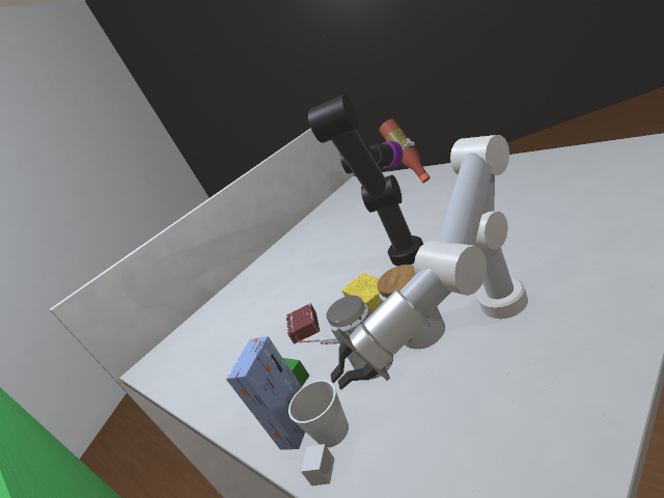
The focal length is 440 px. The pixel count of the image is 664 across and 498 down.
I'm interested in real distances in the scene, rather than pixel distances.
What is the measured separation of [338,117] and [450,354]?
48.1 cm

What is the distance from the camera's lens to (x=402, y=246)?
1.078 metres

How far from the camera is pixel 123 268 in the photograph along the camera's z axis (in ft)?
4.160

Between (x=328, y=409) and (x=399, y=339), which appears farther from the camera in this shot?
(x=328, y=409)

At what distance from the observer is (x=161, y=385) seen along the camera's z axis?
112.8 centimetres

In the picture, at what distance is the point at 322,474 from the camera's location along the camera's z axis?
0.658 metres

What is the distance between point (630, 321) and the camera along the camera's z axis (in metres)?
0.666

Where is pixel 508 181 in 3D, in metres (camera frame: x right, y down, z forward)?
(0.495, -0.189, 1.223)

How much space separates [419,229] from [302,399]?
0.629m

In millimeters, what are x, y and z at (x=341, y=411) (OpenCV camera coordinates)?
(17, 264, 720)

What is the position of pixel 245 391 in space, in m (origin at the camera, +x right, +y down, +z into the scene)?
(-0.135, 0.224, 0.699)

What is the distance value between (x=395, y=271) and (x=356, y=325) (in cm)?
13.2

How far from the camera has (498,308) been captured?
77.7 centimetres

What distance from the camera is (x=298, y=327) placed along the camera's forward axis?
1.012 metres

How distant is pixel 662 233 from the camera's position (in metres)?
0.789

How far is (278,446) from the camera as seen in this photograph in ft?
2.503

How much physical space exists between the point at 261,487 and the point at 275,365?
3.561 ft

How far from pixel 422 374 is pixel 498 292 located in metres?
0.198

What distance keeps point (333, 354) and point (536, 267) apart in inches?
17.60
